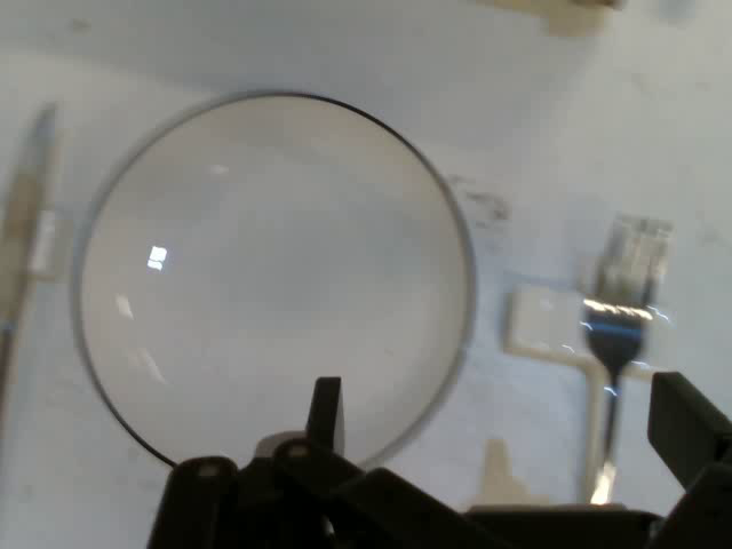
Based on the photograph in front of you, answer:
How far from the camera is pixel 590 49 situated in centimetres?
37.2

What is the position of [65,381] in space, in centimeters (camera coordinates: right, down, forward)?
(-14.7, 5.3, 34.2)

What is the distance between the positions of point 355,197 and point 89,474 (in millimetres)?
185

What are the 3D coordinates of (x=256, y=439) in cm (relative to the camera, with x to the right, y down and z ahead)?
(-5.2, 7.9, 32.8)

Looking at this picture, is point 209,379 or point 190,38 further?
point 190,38

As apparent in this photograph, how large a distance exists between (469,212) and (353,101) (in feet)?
0.286

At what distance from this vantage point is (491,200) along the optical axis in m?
0.354

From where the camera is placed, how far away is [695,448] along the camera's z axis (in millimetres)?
141

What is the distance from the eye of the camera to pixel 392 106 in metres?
0.369

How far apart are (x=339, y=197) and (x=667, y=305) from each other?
17.0cm

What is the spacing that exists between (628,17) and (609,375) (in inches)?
7.63

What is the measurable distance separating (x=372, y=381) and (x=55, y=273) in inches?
6.55

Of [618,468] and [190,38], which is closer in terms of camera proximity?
[618,468]

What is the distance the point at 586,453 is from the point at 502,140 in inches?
6.35

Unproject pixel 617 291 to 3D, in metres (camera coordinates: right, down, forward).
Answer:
(0.122, 0.008, 0.340)

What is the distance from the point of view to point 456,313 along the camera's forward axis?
0.338 meters

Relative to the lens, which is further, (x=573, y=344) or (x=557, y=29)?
(x=557, y=29)

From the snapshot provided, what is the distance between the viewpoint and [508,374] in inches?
13.12

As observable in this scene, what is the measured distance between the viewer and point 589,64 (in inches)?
14.59

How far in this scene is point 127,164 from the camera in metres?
0.342

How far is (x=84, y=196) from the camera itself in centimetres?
36.4
